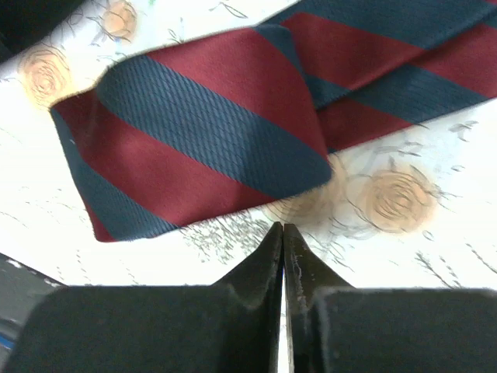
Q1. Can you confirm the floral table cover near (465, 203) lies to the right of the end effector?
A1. yes

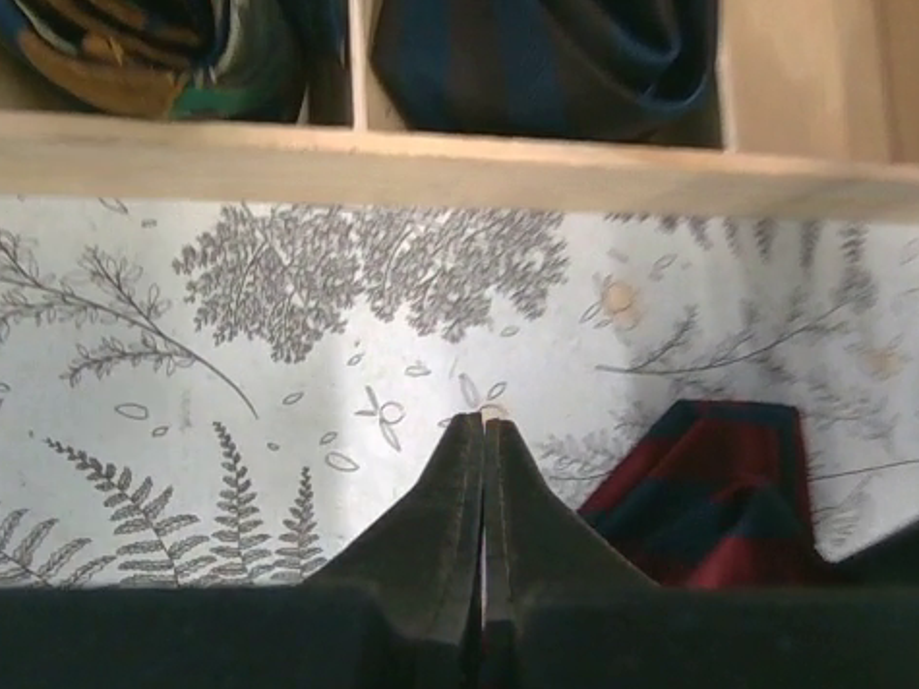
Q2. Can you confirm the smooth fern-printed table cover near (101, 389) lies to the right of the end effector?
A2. no

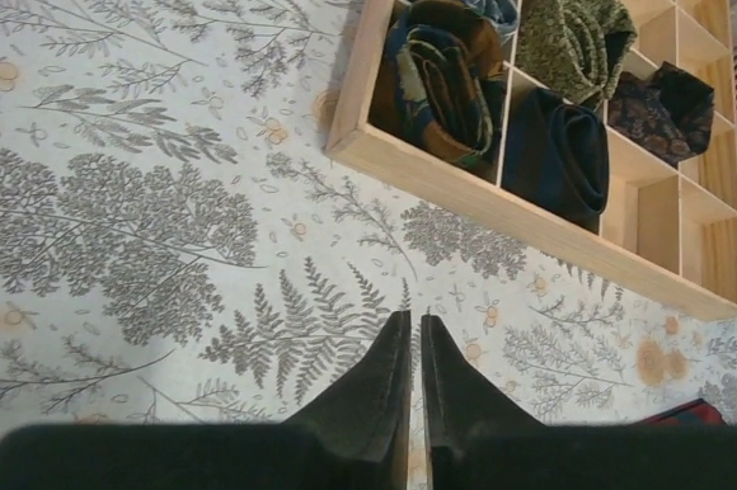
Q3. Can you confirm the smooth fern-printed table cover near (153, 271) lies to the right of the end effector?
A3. no

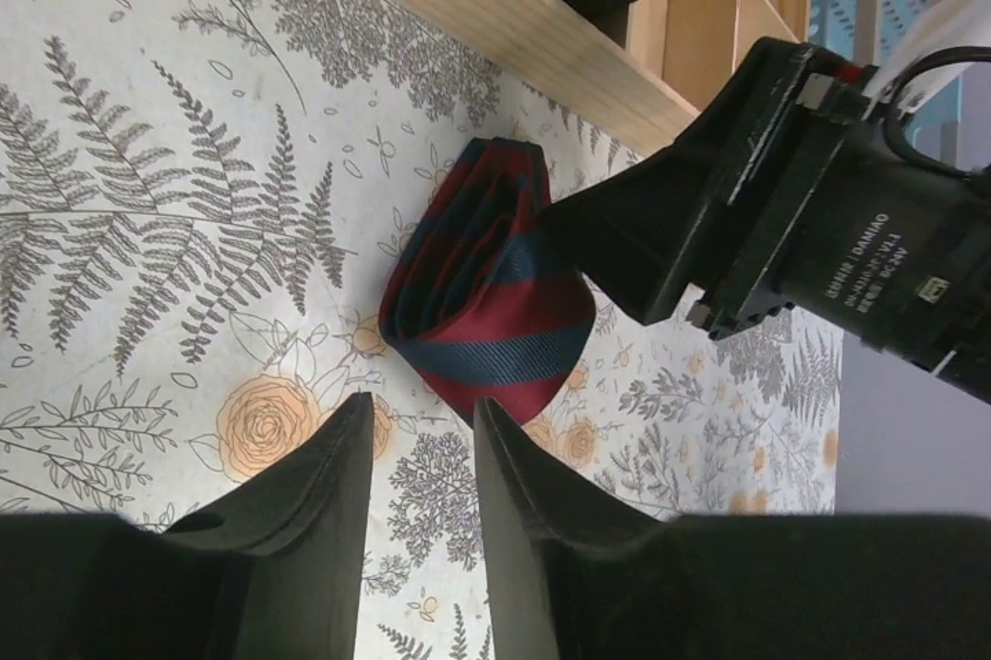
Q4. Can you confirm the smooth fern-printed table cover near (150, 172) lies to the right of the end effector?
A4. no

